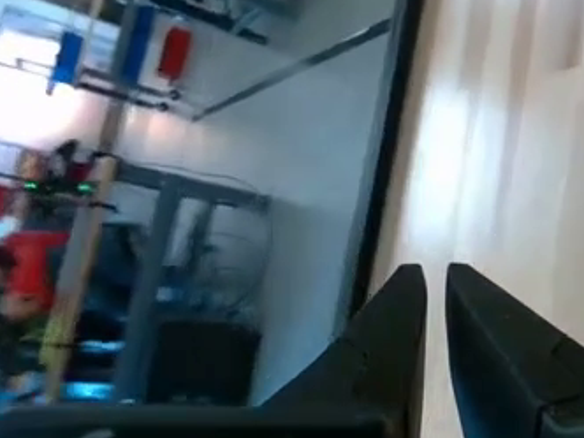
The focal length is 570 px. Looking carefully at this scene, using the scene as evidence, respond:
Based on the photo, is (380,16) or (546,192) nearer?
(546,192)

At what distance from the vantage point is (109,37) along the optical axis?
14.620 feet

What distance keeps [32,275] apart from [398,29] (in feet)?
10.111

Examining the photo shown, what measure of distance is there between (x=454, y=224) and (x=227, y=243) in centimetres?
327.0

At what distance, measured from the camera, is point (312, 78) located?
306.4 centimetres

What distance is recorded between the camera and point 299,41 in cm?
333.6

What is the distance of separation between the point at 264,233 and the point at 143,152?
88.24 inches

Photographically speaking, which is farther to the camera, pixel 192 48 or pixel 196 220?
pixel 192 48

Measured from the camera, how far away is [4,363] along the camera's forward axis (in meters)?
3.252

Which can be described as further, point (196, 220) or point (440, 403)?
point (196, 220)

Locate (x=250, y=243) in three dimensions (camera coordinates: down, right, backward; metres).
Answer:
(0.138, -0.223, -3.363)

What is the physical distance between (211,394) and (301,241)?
905mm

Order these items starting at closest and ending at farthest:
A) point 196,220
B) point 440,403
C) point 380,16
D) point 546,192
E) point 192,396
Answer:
point 546,192 → point 440,403 → point 380,16 → point 192,396 → point 196,220

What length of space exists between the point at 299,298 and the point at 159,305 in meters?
0.916

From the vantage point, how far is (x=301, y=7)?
343.7 centimetres

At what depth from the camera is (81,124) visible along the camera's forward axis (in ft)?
14.624

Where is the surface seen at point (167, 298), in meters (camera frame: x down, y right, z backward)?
(0.449, -0.692, -3.452)

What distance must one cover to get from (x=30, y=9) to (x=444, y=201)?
4527 millimetres

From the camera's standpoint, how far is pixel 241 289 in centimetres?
332.8

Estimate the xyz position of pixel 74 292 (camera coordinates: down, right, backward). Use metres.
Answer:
(0.360, -1.053, -3.042)

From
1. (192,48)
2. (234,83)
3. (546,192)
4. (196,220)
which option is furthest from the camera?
(192,48)

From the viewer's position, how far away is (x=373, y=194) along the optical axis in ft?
1.587

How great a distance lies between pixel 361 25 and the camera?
103.45 inches
